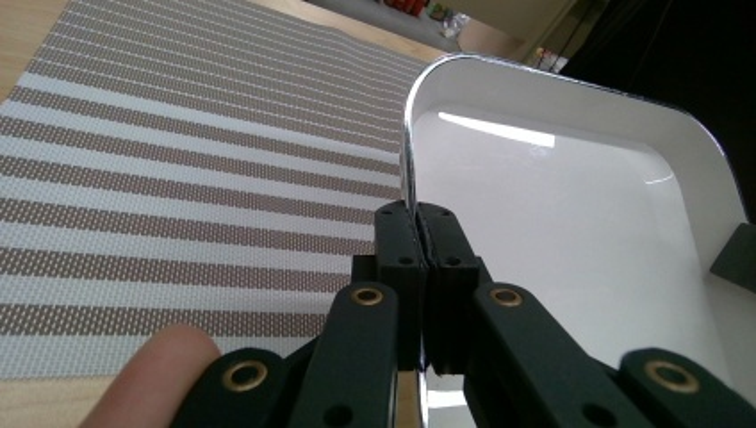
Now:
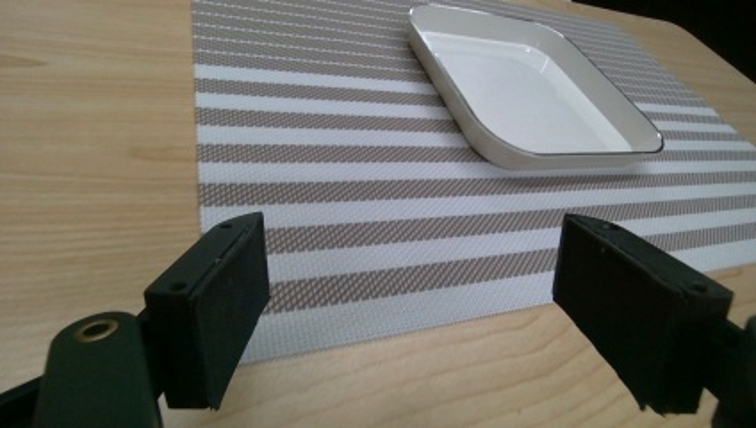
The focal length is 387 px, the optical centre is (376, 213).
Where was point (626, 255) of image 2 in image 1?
on the gripper
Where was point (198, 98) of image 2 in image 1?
[7, 105]
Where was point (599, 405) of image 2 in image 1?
out of view
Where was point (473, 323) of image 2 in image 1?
hidden
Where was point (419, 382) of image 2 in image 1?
out of view
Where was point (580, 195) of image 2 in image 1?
hidden
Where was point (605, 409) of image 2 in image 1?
out of view
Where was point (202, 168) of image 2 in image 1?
out of view
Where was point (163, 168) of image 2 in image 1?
out of view
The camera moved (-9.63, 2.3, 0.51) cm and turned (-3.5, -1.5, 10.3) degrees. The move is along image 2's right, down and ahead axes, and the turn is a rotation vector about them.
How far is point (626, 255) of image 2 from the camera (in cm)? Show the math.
Same point in image 1: it moves with the camera, so can't triangulate
Depth ≈ 7.5 cm
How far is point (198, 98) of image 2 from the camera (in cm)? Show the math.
Same point in image 1: (7, 105)
Lens distortion: small
Without the rotation = (7, 105) rotated by (3.5, 1.5, -10.3) degrees = (6, 149)
Parallax in x = 6 − 198 = -192 px
Pixels from centre = 6 − 376 = -370 px
Depth = (focal length × move right − pixels from centre × move ahead) / parallax = (387 × (-9.63) − (-370) × 0.51) / (-192) = (-3726.81 − (-188.7)) / (-192) = -3538.11 / (-192) = 18.4 cm
